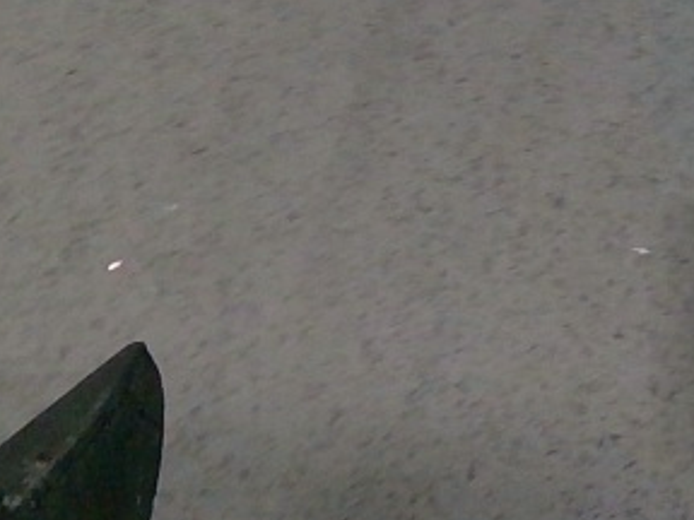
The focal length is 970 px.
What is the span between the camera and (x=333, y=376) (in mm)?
315

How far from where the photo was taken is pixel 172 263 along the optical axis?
0.33 m

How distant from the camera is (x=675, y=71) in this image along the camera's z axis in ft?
1.24

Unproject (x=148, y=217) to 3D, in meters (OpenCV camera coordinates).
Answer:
(-0.068, -0.015, 0.343)

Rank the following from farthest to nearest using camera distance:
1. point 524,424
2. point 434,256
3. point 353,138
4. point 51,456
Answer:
point 353,138 > point 434,256 > point 524,424 > point 51,456

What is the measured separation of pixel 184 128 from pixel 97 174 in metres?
0.04

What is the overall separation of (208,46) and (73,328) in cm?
12.3

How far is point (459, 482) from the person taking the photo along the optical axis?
0.30m

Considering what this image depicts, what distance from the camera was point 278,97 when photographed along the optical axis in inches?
14.48

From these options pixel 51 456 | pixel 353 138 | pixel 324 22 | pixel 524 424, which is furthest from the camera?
pixel 324 22

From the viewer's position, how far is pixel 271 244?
0.34 metres

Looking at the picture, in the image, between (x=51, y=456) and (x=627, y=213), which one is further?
(x=627, y=213)

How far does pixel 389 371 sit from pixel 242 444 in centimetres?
5.1

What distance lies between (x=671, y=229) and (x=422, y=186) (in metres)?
0.09

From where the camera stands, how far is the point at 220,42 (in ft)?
1.25

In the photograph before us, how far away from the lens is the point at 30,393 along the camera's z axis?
0.31 m

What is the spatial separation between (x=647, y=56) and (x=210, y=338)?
208 millimetres

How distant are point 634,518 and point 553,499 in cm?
2.6

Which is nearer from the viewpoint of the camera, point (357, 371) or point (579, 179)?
point (357, 371)

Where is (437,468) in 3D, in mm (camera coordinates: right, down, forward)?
(28, 64, 301)

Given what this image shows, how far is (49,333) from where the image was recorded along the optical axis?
322 millimetres

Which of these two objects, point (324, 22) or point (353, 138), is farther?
point (324, 22)

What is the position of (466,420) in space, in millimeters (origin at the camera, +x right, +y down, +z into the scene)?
(38, 51, 308)
